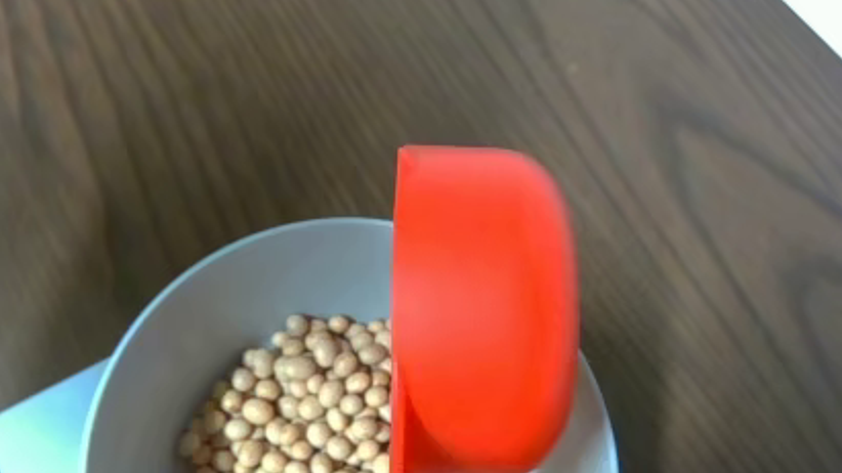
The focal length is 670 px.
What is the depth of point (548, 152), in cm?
28.6
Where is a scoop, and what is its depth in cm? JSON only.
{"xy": [486, 320], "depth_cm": 9.5}
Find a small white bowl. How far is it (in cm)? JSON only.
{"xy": [310, 267], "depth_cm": 17.7}
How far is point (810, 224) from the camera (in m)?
0.286
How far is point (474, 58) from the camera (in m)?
0.300
